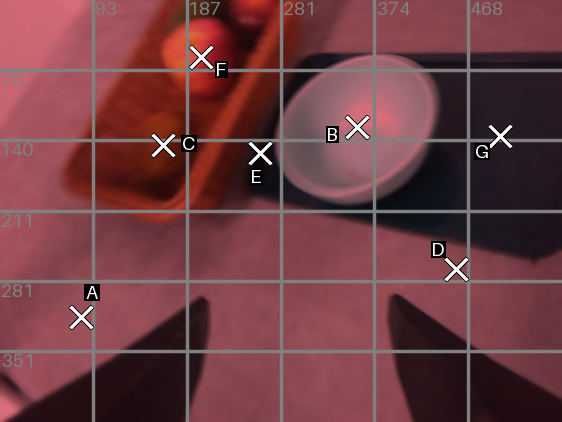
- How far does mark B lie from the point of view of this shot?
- 14.6 in
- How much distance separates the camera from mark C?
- 17.0 in
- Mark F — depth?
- 16.5 in
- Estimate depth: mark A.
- 17.4 in
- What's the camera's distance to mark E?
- 16.5 in
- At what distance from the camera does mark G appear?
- 12.4 in
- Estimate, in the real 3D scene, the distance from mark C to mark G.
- 12.0 in
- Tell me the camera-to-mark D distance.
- 11.6 in
